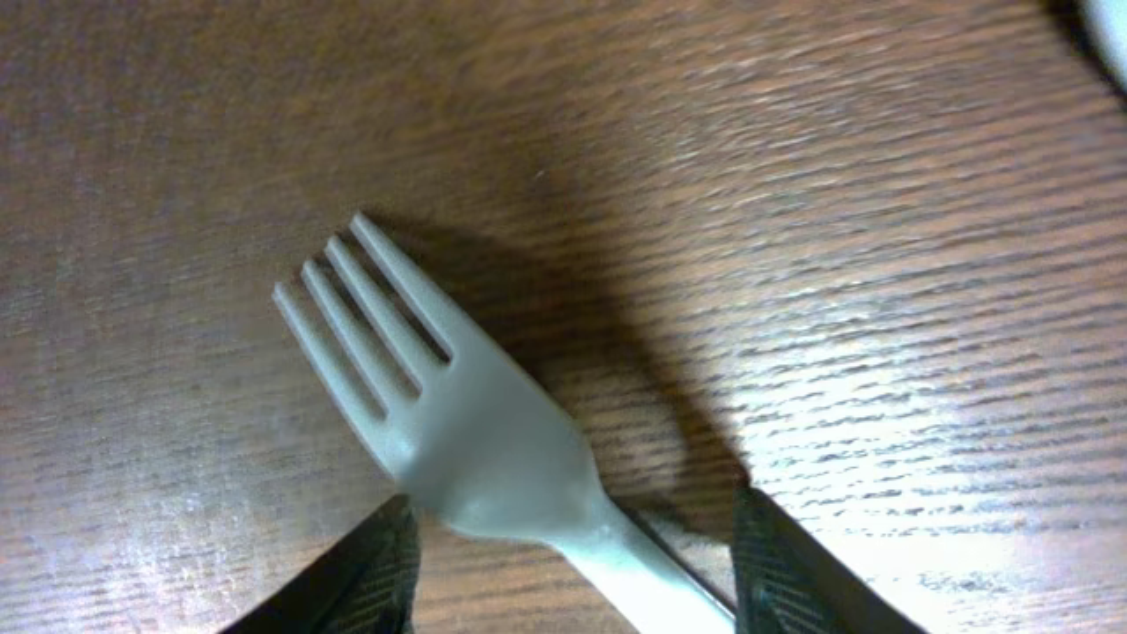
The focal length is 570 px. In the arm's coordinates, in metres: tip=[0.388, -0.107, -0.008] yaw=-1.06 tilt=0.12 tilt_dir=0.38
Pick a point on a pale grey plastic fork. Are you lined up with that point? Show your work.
Pale grey plastic fork: pixel (479, 448)
Spot straight below the gripper: (557, 524)
Gap right in the image ≈ -0.011 m
Gap up in the image ≈ 0.018 m
Image right, in the arm's axes = (cos(yaw), sin(yaw)) = (cos(-1.06), sin(-1.06)) = (0.489, -0.872)
Image up, in the arm's axes = (-sin(yaw), cos(yaw)) = (0.872, 0.489)
Move = gap right · image right + gap up · image up = -0.011 · (0.489, -0.872) + 0.018 · (0.872, 0.489) = (0.010, 0.018) m
New position = tip + move = (0.388, -0.107) + (0.010, 0.018) = (0.398, -0.089) m
Length of the move = √(0.010² + 0.018²) = 0.021 m
Lined up (within 0.02 m)? 0.021 ≥ 0.02, so no
